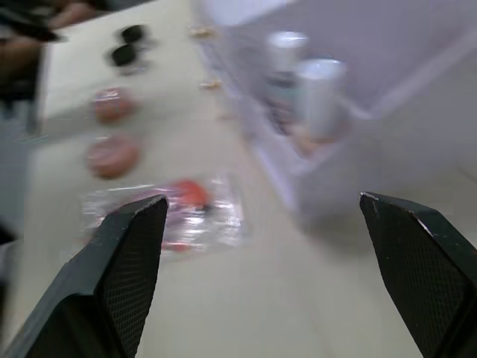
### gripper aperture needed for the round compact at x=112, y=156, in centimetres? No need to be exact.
~5 centimetres

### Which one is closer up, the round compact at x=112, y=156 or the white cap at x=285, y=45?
the white cap

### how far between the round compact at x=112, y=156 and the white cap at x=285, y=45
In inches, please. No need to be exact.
~8 inches

